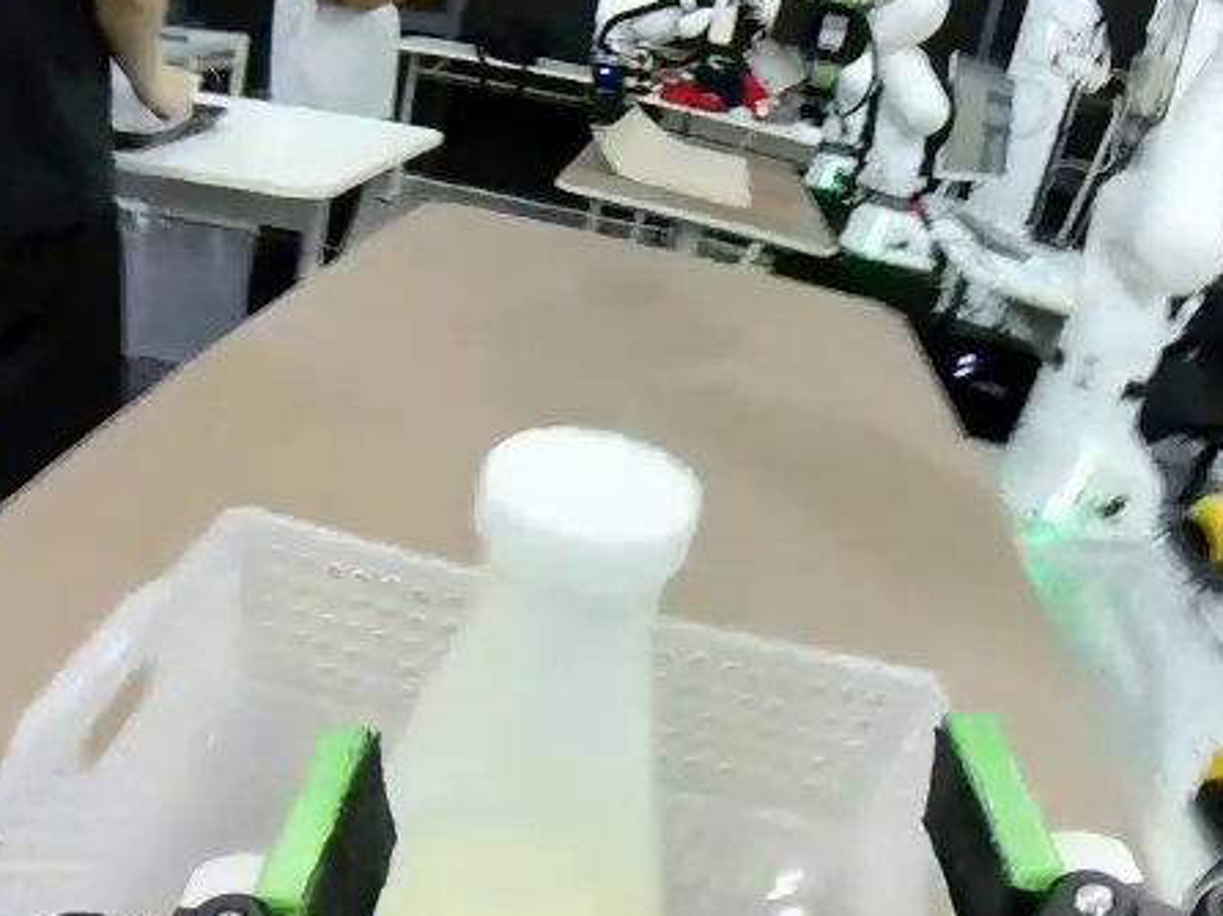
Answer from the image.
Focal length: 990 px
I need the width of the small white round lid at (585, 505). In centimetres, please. 5
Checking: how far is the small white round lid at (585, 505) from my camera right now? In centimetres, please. 22
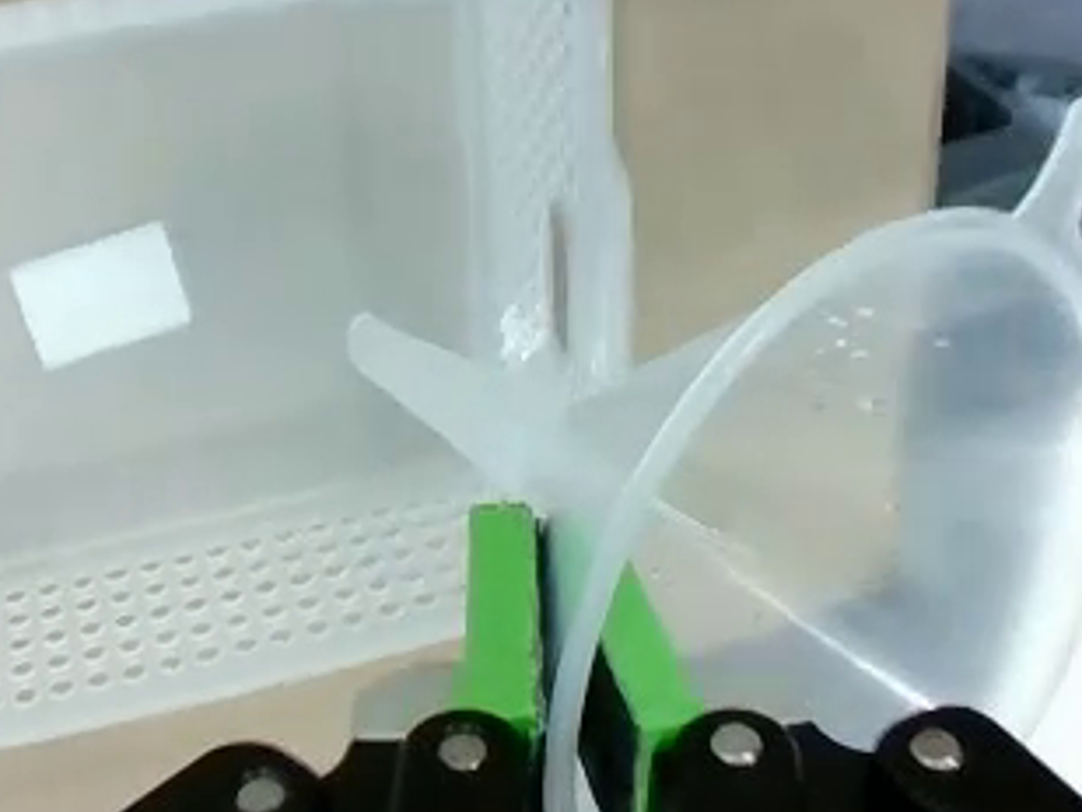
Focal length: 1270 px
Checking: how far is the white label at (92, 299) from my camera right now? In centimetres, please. 38
